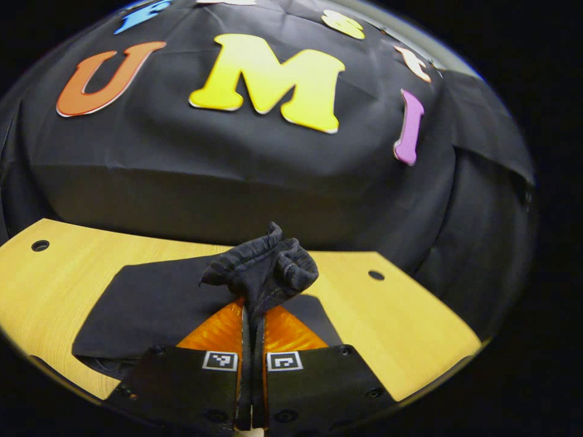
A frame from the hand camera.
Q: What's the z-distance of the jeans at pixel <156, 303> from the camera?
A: Around 7.0 in.
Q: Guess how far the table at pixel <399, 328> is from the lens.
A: Around 11.9 in.
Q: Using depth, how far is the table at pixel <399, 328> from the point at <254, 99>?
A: Around 24.1 in.
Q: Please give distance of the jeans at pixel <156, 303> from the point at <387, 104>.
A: Around 29.9 in.
